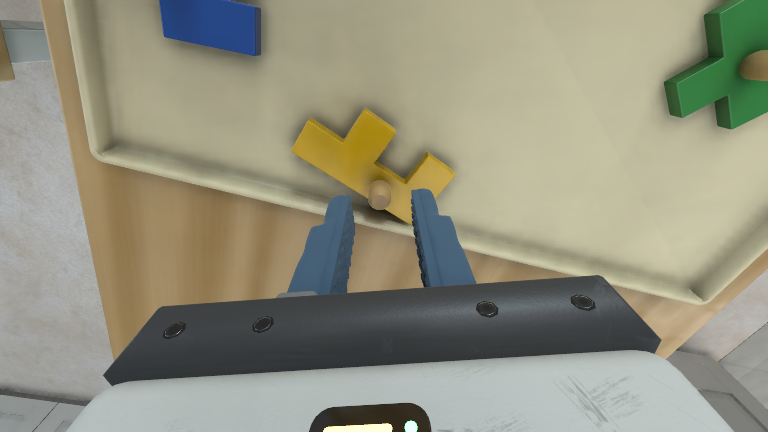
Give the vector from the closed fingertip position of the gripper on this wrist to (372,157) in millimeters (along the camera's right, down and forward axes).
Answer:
(-6, -30, 16)

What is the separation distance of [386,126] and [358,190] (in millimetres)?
42

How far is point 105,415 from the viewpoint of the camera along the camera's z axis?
5.5cm

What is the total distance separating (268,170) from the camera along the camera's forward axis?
0.193m

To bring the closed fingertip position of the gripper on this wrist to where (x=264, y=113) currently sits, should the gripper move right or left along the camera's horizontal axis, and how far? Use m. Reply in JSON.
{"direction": "left", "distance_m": 0.066}

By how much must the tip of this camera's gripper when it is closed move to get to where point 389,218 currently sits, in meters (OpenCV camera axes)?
(0.004, 0.005, 0.040)

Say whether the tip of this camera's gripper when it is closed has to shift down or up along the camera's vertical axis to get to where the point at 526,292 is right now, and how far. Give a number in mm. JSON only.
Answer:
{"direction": "down", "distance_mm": 21}

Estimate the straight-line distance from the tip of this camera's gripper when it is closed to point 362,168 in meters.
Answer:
0.033

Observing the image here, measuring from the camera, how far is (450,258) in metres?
0.106

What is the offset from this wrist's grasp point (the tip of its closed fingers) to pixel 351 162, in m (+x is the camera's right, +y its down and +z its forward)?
(-0.018, -0.027, 0.017)

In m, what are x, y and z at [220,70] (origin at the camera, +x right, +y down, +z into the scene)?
(-0.086, -0.077, 0.165)

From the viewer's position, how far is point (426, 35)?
0.518 feet

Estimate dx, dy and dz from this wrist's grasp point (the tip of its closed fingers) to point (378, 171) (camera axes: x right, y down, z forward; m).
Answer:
(-0.002, -0.022, 0.020)

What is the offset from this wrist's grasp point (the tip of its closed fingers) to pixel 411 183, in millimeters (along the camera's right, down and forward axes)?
(17, -16, 24)

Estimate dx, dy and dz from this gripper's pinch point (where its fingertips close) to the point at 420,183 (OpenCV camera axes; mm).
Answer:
(23, -16, 24)

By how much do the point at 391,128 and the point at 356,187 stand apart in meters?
0.041

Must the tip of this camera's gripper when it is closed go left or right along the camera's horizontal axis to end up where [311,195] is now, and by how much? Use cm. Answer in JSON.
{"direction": "left", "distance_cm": 4.5}

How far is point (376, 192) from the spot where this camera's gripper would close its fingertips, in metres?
0.012

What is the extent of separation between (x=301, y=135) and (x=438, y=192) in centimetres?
8.6

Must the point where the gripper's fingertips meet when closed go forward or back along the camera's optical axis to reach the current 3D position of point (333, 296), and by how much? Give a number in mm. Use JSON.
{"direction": "back", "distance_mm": 87}
